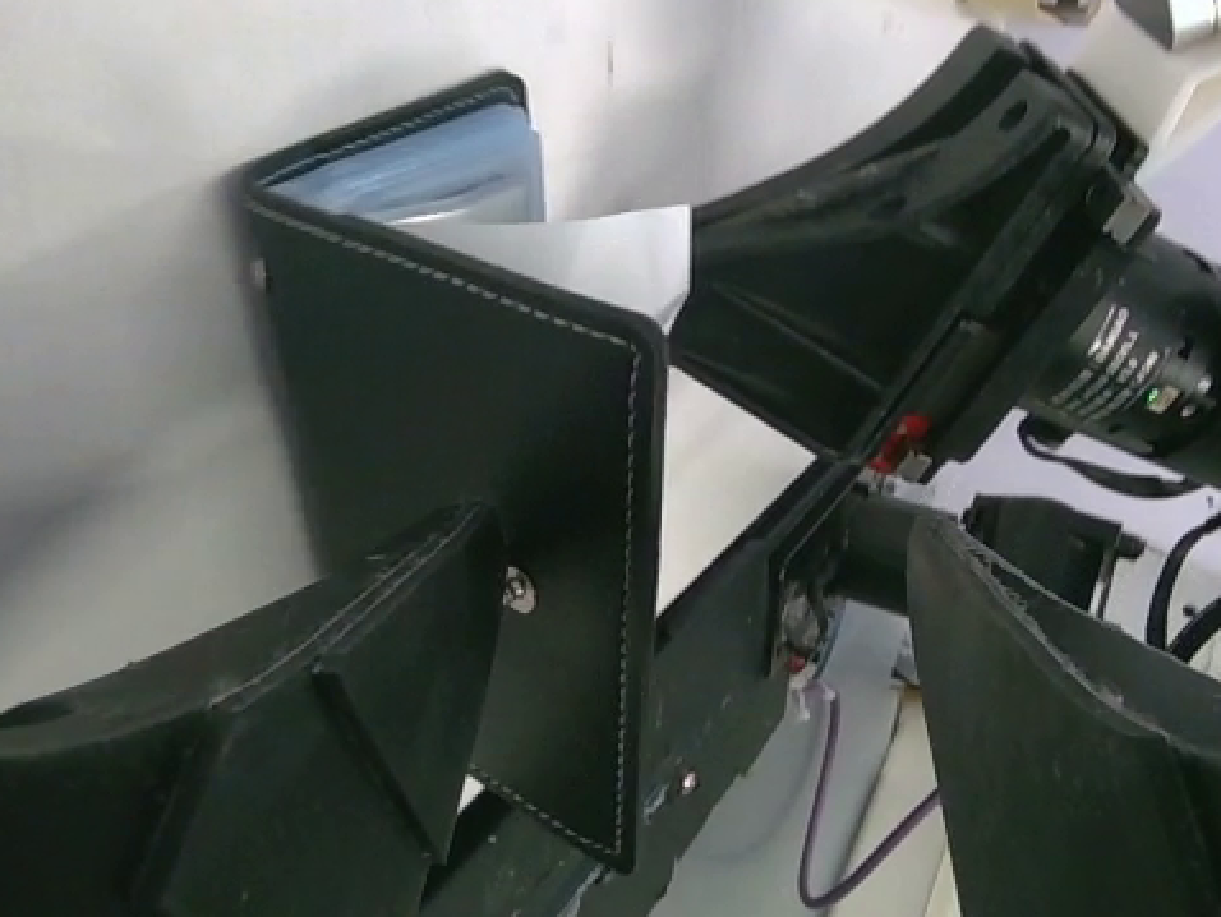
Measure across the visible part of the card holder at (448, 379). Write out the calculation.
Physical span: about 13.9 cm
Opposite edges: (412, 106), (584, 850)
Apparent span = sqrt((584 - 412)^2 + (850 - 106)^2) = 764 px
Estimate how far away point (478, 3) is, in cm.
20.1
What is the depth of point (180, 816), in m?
0.065
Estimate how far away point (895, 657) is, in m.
0.855
